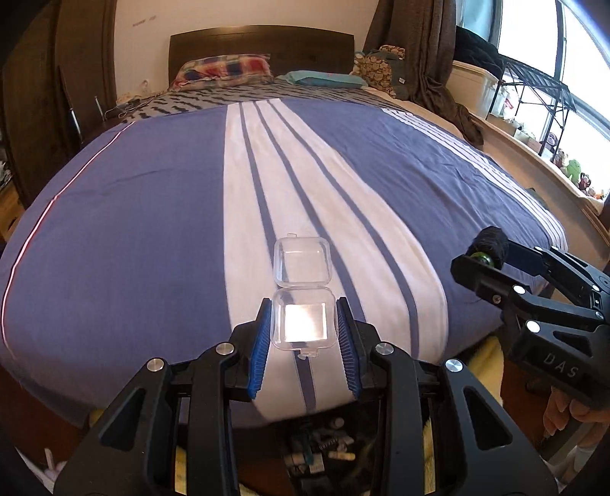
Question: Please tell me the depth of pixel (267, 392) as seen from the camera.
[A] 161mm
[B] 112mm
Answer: A

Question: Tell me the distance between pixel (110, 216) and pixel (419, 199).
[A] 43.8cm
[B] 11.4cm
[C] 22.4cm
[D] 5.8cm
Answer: A

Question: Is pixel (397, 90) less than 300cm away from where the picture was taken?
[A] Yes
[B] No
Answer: A

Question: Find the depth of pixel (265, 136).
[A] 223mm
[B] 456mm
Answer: B

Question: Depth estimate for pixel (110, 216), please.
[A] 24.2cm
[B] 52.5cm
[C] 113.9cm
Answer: A

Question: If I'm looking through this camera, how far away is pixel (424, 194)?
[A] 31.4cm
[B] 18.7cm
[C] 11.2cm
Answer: A

